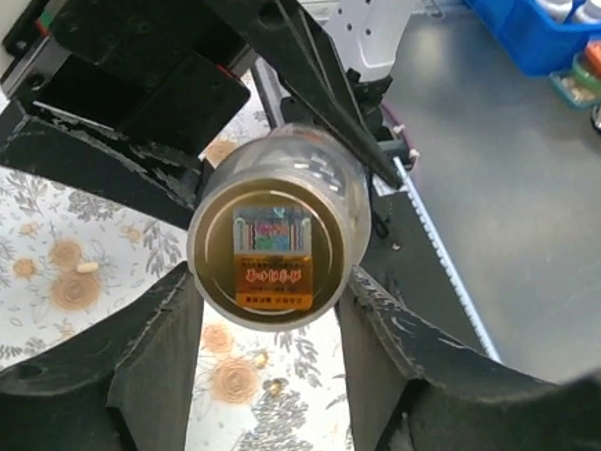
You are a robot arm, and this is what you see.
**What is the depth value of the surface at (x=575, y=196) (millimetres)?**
646 millimetres.

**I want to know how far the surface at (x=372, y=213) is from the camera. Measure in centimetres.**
57.8 centimetres.

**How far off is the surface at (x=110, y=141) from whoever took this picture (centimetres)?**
18.4 centimetres.

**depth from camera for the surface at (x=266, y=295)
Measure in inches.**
5.1 inches.

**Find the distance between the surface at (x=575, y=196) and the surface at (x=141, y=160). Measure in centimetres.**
59.4 centimetres.

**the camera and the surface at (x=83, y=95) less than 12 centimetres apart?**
No.

